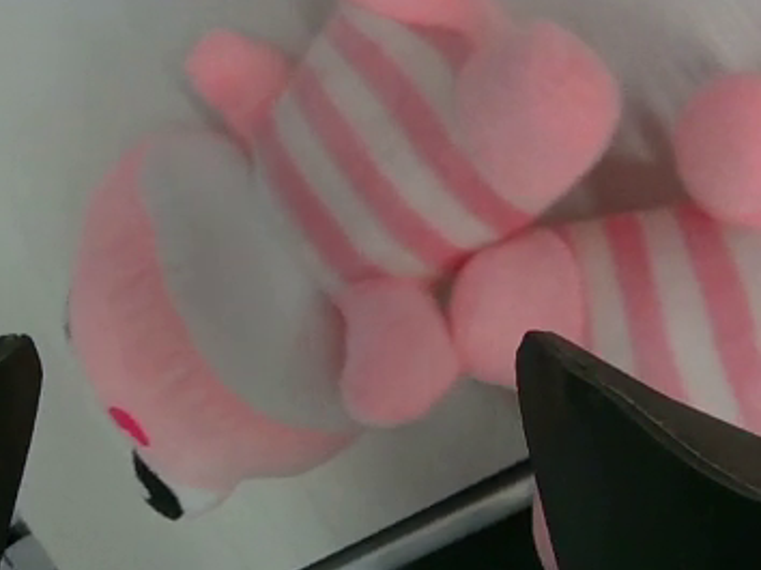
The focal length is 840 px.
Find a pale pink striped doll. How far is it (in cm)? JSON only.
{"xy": [265, 259], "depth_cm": 22.8}
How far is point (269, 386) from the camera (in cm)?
22.4
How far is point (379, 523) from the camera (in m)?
0.318
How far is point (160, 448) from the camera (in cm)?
24.2
